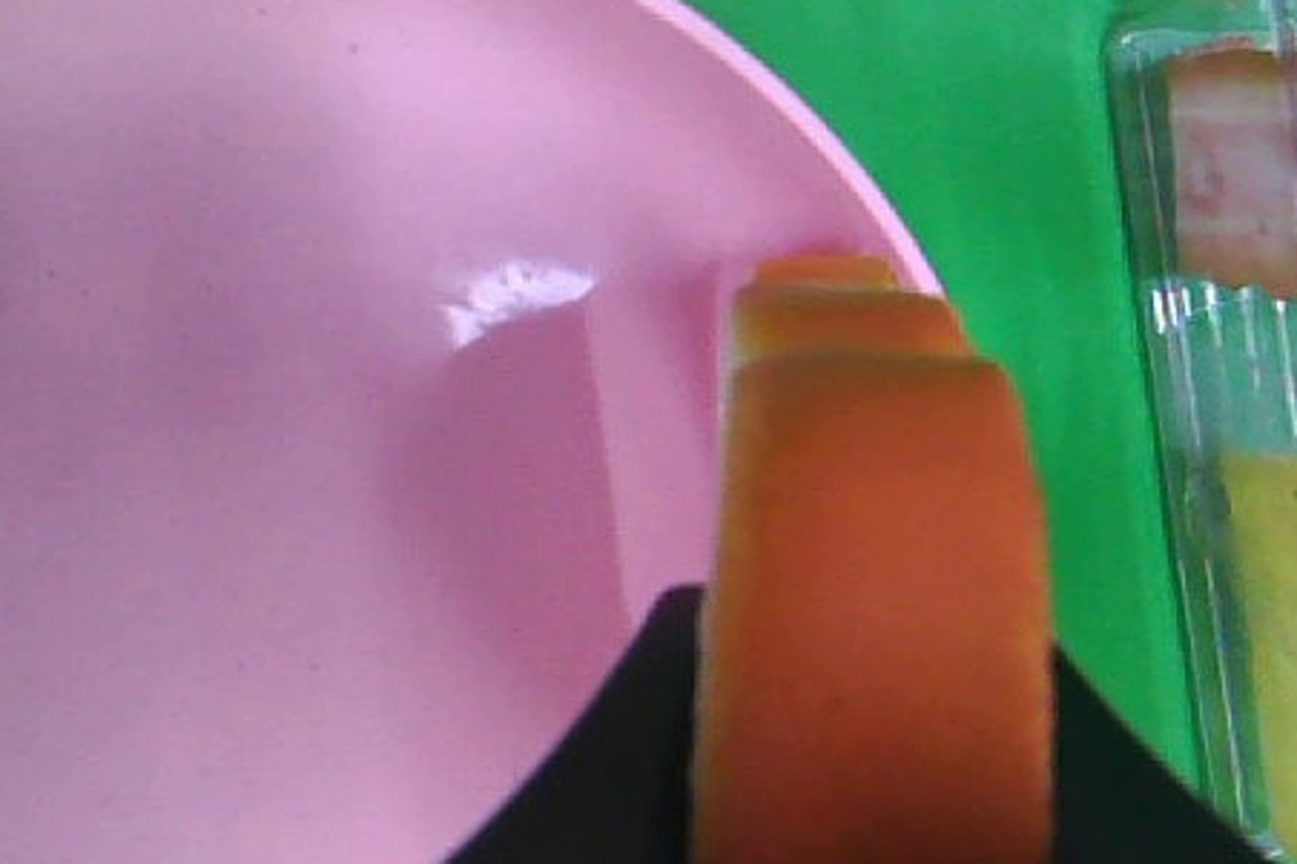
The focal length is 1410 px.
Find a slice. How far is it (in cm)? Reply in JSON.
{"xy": [870, 851], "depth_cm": 7.6}
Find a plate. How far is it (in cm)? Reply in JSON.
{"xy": [340, 202], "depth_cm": 18.6}
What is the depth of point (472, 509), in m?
0.20
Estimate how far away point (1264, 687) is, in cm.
27.6
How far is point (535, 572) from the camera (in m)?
0.20
